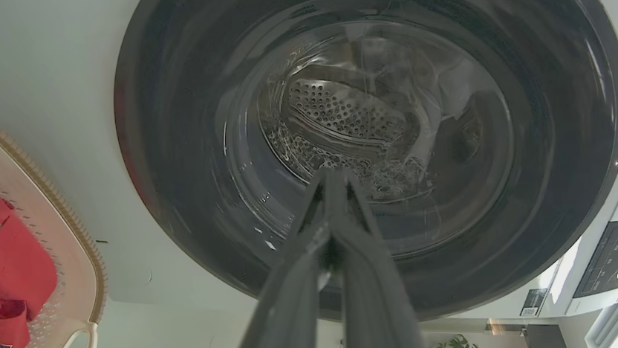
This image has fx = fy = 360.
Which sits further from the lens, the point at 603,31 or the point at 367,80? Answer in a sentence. My answer is the point at 367,80.
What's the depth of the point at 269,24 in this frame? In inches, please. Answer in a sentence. It's roughly 12.2 in from the lens.
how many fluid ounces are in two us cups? two us cups is 16 fluid ounces.
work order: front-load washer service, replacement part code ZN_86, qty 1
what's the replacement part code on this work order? it's ZN_86
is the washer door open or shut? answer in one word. shut
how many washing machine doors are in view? there's one washing machine door.
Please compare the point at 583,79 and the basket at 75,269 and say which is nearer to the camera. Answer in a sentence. That would be the point at 583,79.
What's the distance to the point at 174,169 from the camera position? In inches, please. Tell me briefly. Estimated at 15.5 in.
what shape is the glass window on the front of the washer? the glass window is round.
